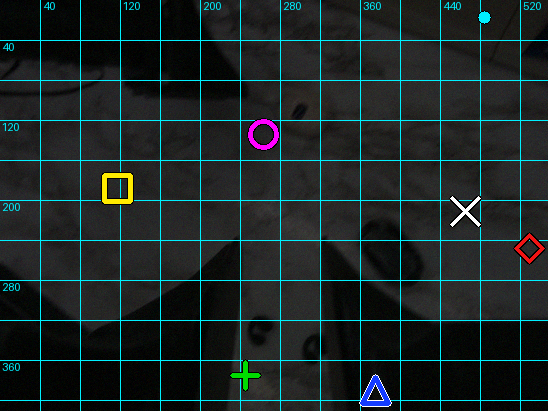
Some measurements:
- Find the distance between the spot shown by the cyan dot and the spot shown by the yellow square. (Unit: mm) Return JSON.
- {"result_mm": 422}
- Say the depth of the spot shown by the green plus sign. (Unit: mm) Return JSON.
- {"result_mm": 374}
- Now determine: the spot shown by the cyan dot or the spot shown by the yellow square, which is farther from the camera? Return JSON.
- {"result": "spot shown by the yellow square"}
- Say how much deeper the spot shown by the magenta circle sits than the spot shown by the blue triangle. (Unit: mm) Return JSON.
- {"result_mm": 386}
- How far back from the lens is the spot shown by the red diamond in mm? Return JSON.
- {"result_mm": 344}
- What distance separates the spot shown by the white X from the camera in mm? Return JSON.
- {"result_mm": 366}
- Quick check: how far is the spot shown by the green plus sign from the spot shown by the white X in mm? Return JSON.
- {"result_mm": 252}
